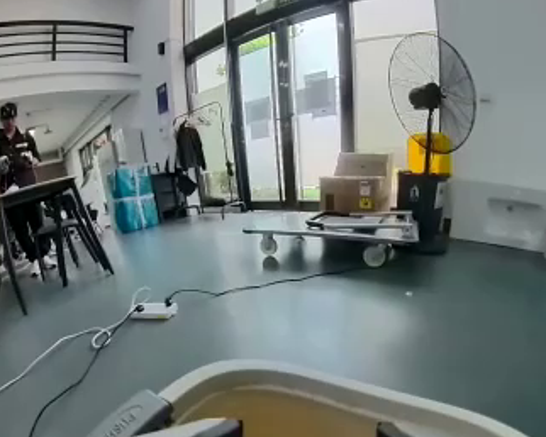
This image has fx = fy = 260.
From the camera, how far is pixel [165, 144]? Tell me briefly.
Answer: From where the picture was taken, pixel [165, 144] is about 429.3 centimeters away.
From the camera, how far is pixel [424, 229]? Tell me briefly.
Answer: From where the picture was taken, pixel [424, 229] is about 194.9 centimeters away.
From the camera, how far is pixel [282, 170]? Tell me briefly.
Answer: From where the picture was taken, pixel [282, 170] is about 346.7 centimeters away.
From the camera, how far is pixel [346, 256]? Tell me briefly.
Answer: From where the picture was taken, pixel [346, 256] is about 161.1 centimeters away.
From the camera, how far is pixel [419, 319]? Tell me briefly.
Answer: From where the picture was taken, pixel [419, 319] is about 83.5 centimeters away.
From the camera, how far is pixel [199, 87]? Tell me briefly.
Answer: From where the picture was taken, pixel [199, 87] is about 411.6 centimeters away.
